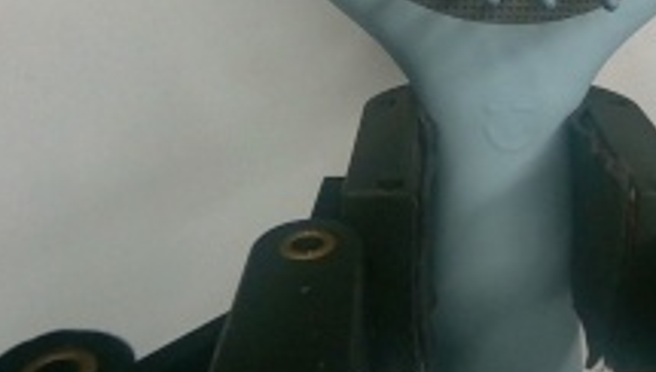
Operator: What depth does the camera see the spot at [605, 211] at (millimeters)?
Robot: 72 mm
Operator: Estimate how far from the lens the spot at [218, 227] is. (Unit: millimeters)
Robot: 274 mm
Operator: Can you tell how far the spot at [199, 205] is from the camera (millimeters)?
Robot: 278 mm
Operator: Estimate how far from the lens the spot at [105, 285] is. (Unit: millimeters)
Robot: 269 mm
